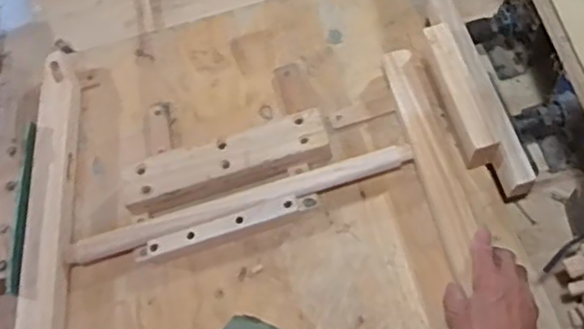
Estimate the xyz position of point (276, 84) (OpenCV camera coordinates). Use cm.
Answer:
(-1.9, -11.3, 87.6)

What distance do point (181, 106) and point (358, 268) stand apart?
0.330m

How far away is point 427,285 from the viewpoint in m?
0.744

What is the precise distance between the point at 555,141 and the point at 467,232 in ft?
0.709

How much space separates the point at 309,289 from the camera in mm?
761

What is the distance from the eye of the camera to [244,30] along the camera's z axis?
91.3 cm

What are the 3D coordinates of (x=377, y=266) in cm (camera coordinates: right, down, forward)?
(10.3, 11.7, 75.3)

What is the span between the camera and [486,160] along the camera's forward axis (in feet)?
2.582

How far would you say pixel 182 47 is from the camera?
0.923 meters

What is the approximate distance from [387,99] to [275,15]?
0.217 m

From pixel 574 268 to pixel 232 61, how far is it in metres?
0.518

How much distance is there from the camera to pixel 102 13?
3.323ft

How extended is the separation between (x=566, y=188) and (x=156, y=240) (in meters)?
0.517

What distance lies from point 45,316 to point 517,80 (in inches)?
25.99

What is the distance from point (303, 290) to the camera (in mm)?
761

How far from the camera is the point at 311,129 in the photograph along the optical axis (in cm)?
78.8

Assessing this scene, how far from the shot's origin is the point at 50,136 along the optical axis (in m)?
0.836

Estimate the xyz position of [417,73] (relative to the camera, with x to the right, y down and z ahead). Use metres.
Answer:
(0.166, -0.120, 0.810)
